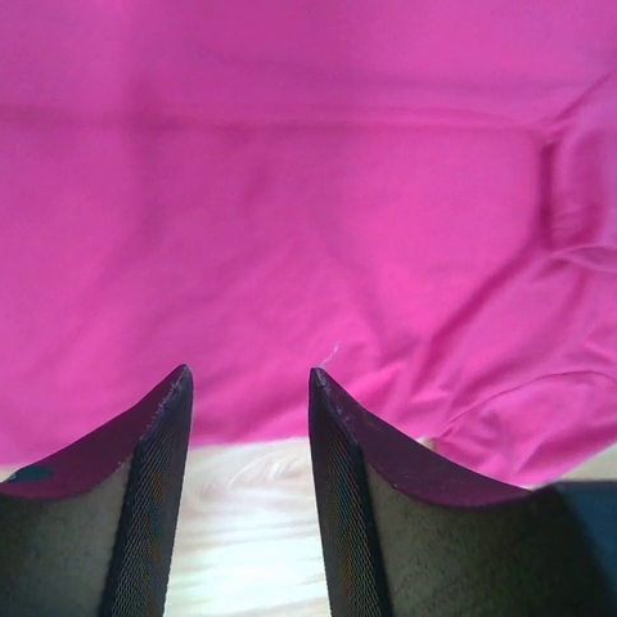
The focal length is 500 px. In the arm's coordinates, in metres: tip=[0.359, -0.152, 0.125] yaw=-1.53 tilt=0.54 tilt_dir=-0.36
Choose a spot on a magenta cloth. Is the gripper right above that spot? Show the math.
Magenta cloth: at (94, 196)
Going straight down, the gripper lands at: (199, 272)
Offset right in the picture ≈ -0.047 m
Offset up in the picture ≈ 0.039 m
Picture right, in the arm's axes = (cos(yaw), sin(yaw)) = (cos(-1.53), sin(-1.53)) = (0.041, -0.999)
Picture up, in the arm's axes = (-sin(yaw), cos(yaw)) = (0.999, 0.041)
Move = offset right × picture right + offset up × picture up = -0.047 × (0.041, -0.999) + 0.039 × (0.999, 0.041) = (0.037, 0.049) m
Goal = tip + move = (0.359, -0.152) + (0.037, 0.049) = (0.396, -0.103) m
Distance to move = √(0.037² + 0.049²) = 0.061 m
Lined up (within 0.02 m)? 0.061 ≥ 0.02, so no
